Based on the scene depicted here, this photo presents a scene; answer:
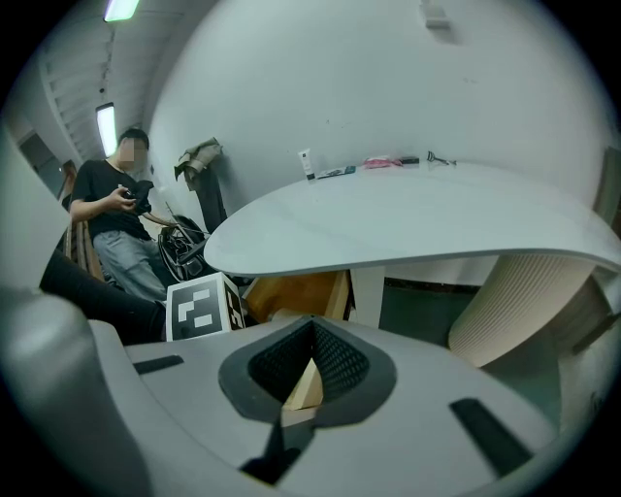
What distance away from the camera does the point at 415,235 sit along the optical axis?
5.47 inches

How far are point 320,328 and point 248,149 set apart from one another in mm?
958

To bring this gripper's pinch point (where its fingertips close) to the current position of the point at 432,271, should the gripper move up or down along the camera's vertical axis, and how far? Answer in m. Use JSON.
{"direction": "down", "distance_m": 0.085}

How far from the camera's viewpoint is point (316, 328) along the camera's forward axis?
0.299 feet

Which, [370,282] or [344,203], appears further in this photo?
[370,282]

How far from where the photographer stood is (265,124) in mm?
593

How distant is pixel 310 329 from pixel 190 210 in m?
2.237

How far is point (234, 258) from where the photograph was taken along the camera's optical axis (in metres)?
0.207

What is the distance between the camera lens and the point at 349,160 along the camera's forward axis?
55.4 cm

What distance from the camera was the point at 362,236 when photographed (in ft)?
0.543

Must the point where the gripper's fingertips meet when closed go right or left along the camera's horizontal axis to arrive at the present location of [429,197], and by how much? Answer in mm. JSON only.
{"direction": "right", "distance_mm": 202}

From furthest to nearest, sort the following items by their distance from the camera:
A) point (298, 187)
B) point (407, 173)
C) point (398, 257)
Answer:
1. point (298, 187)
2. point (407, 173)
3. point (398, 257)

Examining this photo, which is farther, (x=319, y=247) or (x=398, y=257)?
(x=319, y=247)

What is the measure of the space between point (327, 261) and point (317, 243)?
1.51 inches

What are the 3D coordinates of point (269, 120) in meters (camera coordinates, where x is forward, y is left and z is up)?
(0.574, 0.208, 0.612)

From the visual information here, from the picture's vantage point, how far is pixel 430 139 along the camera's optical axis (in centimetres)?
36.4

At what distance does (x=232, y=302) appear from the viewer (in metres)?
0.136

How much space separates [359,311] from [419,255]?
30.3cm

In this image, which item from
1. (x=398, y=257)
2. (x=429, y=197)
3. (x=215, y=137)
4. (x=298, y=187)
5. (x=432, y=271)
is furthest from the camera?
(x=215, y=137)

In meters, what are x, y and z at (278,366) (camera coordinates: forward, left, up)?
(0.065, 0.018, -0.064)

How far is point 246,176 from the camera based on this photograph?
2.793 feet

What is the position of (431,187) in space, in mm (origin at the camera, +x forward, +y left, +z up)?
(227, -231, 113)

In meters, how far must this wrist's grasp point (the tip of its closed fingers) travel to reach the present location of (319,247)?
0.085

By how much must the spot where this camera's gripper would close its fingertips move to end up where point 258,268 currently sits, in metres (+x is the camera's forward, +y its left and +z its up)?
(0.064, 0.057, 0.026)

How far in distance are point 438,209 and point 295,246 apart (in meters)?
0.206

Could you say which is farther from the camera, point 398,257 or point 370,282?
point 370,282
